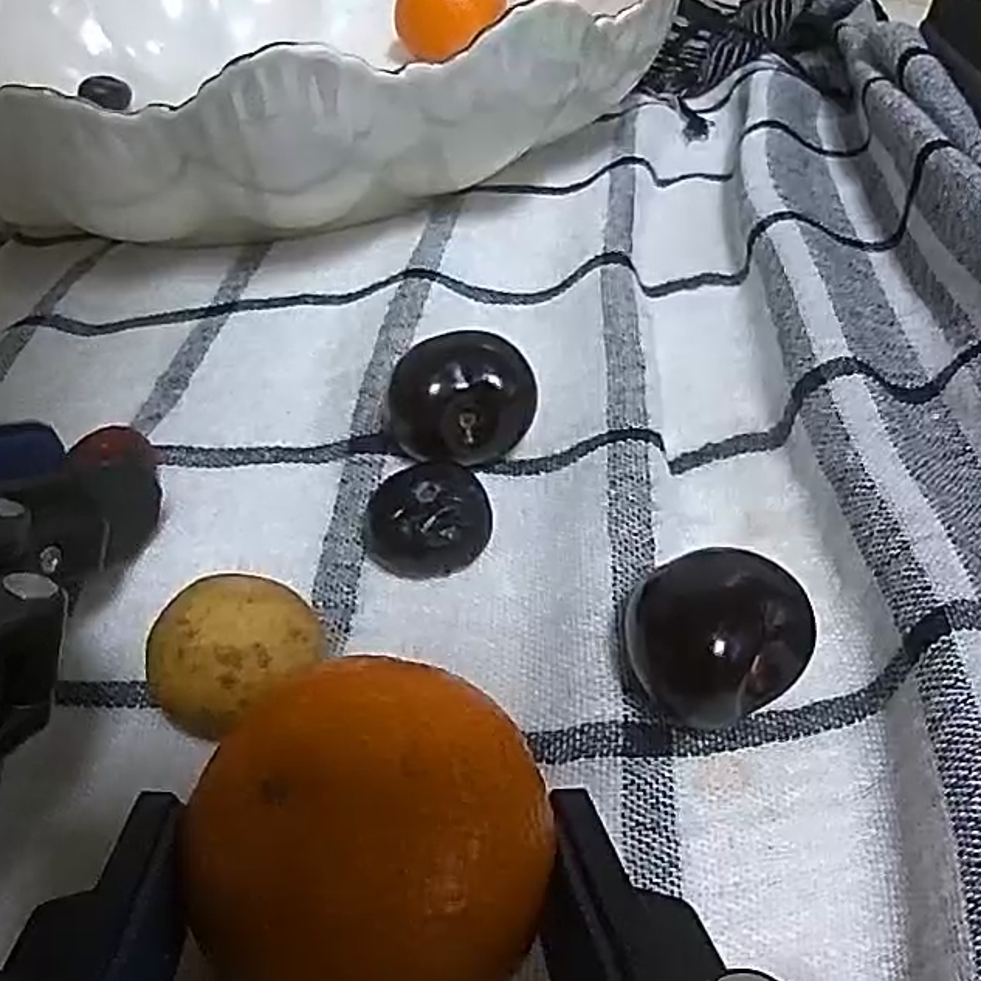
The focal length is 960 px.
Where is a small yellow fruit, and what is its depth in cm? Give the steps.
Pixel: (233, 653)
Edges: (150, 703), (296, 593)
Size in pixels = √((296 - 150)² + (703 - 593)²) = 183 px
Real size ≈ 2.8 cm
Depth = focal length · real size / size in pixels = 960 · 2.8 / 183 = 14.7 cm
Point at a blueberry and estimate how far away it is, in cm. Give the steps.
Pixel: (430, 512)
Edges: (365, 516), (492, 525)
Size in pixels = √((492 - 365)² + (525 - 516)²) = 127 px
Real size ≈ 2.2 cm
Depth = focal length · real size / size in pixels = 960 · 2.2 / 127 = 16.6 cm
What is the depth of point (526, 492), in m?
0.174
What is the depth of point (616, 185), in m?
0.247
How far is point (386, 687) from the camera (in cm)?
10.7
